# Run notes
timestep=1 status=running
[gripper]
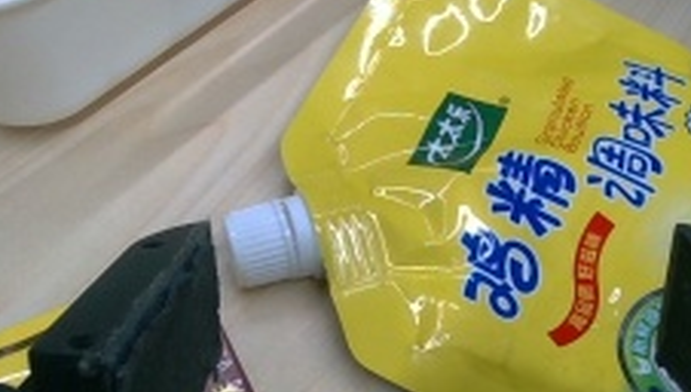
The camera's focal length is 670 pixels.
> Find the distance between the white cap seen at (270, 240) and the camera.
About 16.4 cm from the camera.
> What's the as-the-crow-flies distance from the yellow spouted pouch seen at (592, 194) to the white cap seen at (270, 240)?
About 8.6 cm, straight-line.
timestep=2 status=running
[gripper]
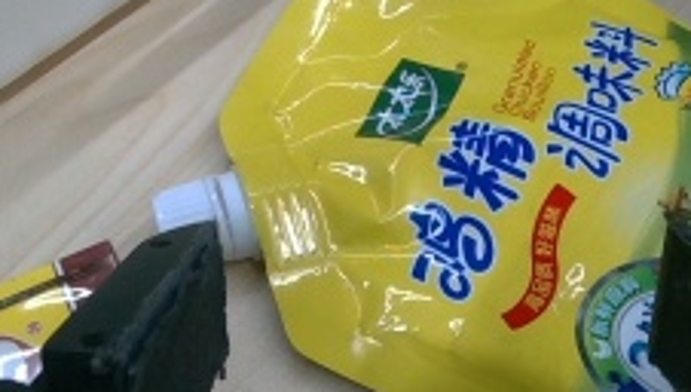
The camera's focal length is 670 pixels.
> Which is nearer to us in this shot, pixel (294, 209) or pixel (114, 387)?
Pretty sure it's pixel (114, 387).
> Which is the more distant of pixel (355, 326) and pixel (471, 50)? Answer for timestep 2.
I think pixel (471, 50).
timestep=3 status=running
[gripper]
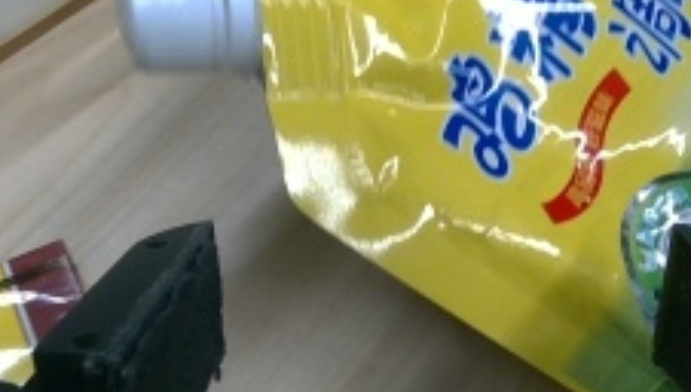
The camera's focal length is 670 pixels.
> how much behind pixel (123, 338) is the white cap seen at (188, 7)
The white cap seen at (188, 7) sits 4.7 cm further back.
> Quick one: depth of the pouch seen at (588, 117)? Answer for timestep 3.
Close to 13.4 cm.
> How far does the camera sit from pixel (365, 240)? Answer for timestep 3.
Close to 11.9 cm.
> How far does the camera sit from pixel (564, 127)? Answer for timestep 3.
Somewhere near 13.2 cm.
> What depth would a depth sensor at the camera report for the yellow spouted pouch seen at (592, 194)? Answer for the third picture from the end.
Approximately 17.4 cm.
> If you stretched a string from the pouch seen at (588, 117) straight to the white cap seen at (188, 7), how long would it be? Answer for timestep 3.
8.0 cm or so.
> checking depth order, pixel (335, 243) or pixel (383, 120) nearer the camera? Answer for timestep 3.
pixel (383, 120)
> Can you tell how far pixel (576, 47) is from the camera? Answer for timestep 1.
Looks like 21.5 cm.
